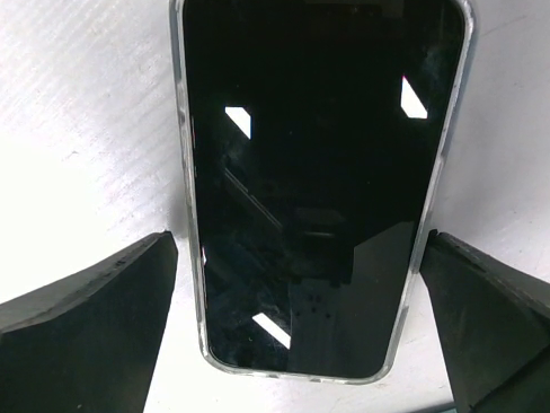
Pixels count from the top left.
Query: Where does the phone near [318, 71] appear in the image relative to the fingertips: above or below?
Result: Above.
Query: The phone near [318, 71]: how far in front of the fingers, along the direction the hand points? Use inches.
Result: 0.6
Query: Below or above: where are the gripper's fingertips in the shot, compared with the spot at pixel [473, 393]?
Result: Above.
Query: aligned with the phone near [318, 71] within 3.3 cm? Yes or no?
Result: No.
